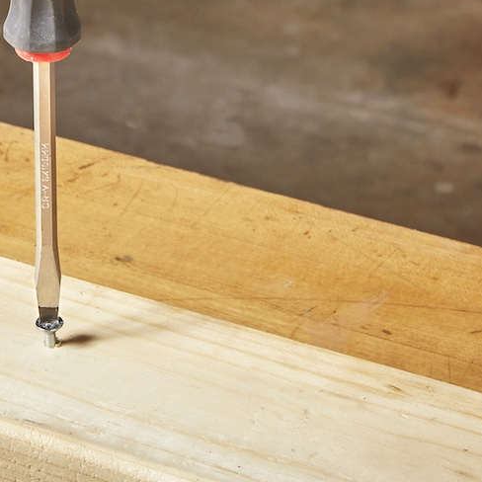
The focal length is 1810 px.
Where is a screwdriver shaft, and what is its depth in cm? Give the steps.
Pixel: (46, 200)
Opposite edges: (42, 63), (49, 345)
Apparent span = √((49 - 42)² + (345 - 63)²) = 282 px
Real span ≈ 10.6 cm
Distance from the camera = focal length · real span / apparent span = 1810 · 10.6 / 282 = 68.0 cm
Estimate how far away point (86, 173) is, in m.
0.819
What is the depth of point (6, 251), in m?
0.766
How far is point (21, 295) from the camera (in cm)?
73.0
